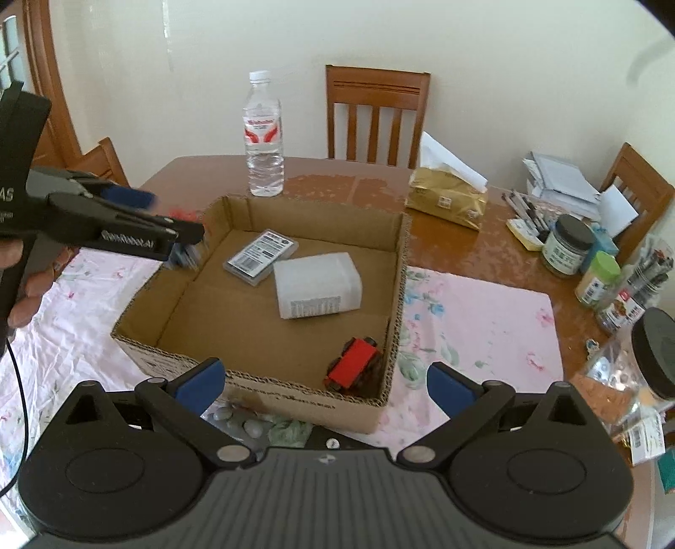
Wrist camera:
Q: Please say whether the white plastic container at pixel (315, 284) is too wide for gripper fingers that open to 2 in.
A. Yes
B. No
A: A
Q: Relative to the white plastic container at pixel (315, 284), which way is the cardboard box at pixel (186, 317) in the photo: right or left?
A. right
B. left
A: B
